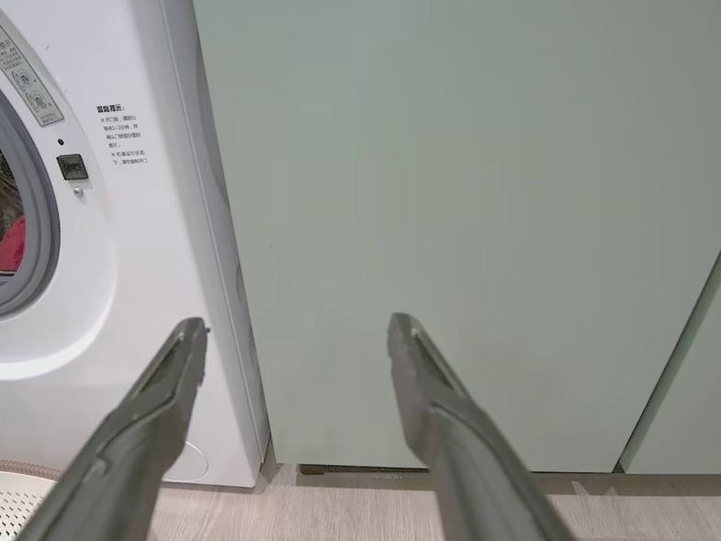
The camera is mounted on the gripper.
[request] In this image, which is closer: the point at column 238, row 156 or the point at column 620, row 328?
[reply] the point at column 238, row 156
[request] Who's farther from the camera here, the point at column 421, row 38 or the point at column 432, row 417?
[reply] the point at column 421, row 38
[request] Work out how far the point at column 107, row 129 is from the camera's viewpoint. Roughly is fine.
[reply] 13 inches
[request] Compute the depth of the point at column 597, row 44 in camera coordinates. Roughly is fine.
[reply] 12 inches
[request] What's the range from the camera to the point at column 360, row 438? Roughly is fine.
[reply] 22 inches
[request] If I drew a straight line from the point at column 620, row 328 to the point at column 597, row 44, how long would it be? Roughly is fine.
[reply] 11 inches
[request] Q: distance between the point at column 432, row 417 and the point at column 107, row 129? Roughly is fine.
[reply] 14 inches
